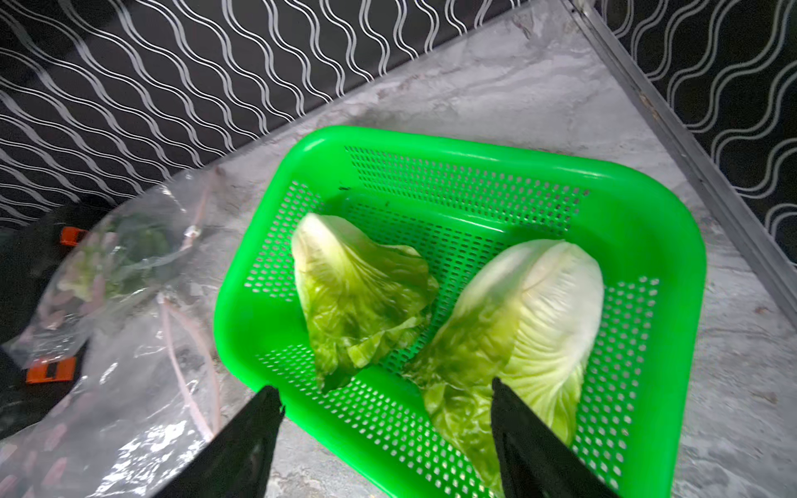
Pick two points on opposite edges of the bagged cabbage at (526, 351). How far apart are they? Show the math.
True size ≈ 16.6 cm
Edge pixels: (455, 447), (595, 261)
Apparent size = sqrt((595 - 455)^2 + (447 - 261)^2) = 233 px
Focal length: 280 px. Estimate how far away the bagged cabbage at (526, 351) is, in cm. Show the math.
Depth = focal length * true size / apparent size = 280 * 16.6 / 233 = 19.9 cm
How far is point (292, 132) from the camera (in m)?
0.497
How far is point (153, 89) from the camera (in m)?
0.457
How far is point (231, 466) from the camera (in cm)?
6.7
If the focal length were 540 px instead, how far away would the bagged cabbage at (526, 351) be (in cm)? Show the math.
Depth = focal length * true size / apparent size = 540 * 16.6 / 233 = 38.5 cm
